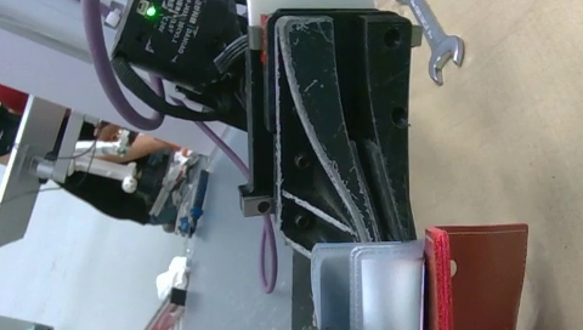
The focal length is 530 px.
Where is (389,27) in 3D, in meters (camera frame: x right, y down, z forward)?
(0.041, -0.057, 0.222)

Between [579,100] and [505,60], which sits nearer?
[579,100]

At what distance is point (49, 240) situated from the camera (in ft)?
9.81

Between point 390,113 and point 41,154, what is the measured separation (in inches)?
51.58

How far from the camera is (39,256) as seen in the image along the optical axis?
2.93 meters

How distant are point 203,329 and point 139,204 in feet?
4.68

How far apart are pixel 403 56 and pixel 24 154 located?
1259mm

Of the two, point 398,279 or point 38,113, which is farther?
point 38,113

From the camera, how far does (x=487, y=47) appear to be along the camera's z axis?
1.184 ft

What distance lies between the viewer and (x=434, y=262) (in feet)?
0.45

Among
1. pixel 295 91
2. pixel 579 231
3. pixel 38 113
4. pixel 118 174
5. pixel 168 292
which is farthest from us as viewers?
pixel 118 174

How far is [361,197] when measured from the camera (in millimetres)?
204

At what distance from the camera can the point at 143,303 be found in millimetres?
2935

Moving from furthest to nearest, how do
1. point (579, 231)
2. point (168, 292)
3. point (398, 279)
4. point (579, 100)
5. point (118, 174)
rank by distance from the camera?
point (118, 174)
point (168, 292)
point (579, 100)
point (579, 231)
point (398, 279)

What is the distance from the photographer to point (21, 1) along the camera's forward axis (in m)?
0.72

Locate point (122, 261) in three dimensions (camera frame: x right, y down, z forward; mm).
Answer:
(-965, 557, 3052)

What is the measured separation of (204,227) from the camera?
949mm

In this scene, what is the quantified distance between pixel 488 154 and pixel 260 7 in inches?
6.76

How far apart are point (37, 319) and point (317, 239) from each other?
3.01m

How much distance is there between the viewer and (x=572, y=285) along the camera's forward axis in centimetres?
23.1

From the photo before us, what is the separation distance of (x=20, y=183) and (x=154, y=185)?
2.080 ft

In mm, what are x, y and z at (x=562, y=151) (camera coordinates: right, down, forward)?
(142, -8, 266)

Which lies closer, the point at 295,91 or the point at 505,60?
the point at 295,91
